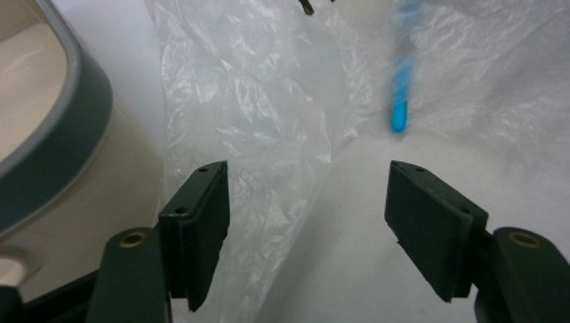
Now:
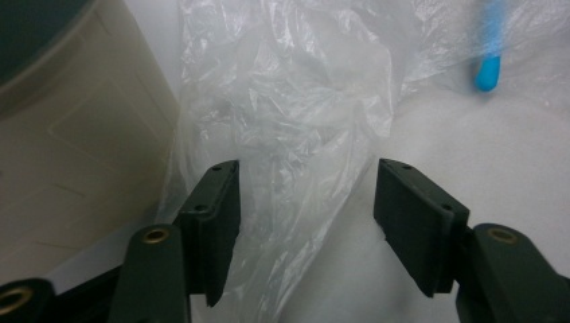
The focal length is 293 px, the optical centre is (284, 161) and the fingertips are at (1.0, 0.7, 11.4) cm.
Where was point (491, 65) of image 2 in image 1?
[400, 109]
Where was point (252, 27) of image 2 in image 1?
[218, 96]
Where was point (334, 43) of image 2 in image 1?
[283, 106]
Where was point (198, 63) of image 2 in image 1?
[178, 132]
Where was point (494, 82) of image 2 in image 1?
[403, 123]
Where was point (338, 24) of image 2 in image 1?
[284, 91]
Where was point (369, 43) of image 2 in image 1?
[308, 104]
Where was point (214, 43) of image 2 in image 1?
[190, 115]
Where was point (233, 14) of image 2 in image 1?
[205, 90]
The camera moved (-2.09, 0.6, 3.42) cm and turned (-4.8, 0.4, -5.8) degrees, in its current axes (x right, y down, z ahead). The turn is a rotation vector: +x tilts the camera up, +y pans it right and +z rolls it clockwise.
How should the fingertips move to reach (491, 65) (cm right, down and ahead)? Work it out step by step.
In image 1: (400, 109)
Lens distortion: small
With the camera's turn undone = (400, 109) rotated by (4.8, -0.4, 5.8) degrees = (406, 96)
Shift in x = 406 − 491 = -85 px
Pixels from centre = 406 − 284 = 122 px
Depth = (focal length × move right − pixels from centre × move ahead) / shift = (293 × (-2.09) − 122 × 3.42) / (-85) = (-612.37 − 417.24) / (-85) = -1029.61 / (-85) = 12.1 cm
Right of the camera = (x − centre x) × depth / focal length = (491 − 284) × 12.1 / 293 = 8.5 cm
Down from the camera = (y − centre y) × depth / focal length = (65 − 161) × 12.1 / 293 = -4.0 cm
Offset = (right, down, depth) − fingertips = (8.5, -4.0, 12.1) − (1.0, 0.7, 11.4) = (7.5, -4.7, 0.7) cm
Between the fingers? no
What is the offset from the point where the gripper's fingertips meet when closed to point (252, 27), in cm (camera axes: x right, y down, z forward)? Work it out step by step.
In image 1: (218, 96)
Lens distortion: small
With the camera's turn undone = (218, 96) rotated by (4.8, -0.4, 5.8) degrees = (223, 63)
Shift in y = 63 − 27 = 36 px
Pixels from centre = 63 − 161 = -98 px
Depth = (focal length × move down − pixels from centre × move ahead) / shift = (293 × 0.6 − (-98) × 3.42) / 36 = (175.8 − (-335.16)) / 36 = 510.96 / 36 = 14.2 cm
Right of the camera = (x − centre x) × depth / focal length = (252 − 284) × 14.2 / 293 = -1.6 cm
Down from the camera = (y − centre y) × depth / focal length = (27 − 161) × 14.2 / 293 = -6.5 cm
Offset = (right, down, depth) − fingertips = (-1.6, -6.5, 14.2) − (1.0, 0.7, 11.4) = (-2.6, -7.2, 2.8) cm
Between the fingers? no
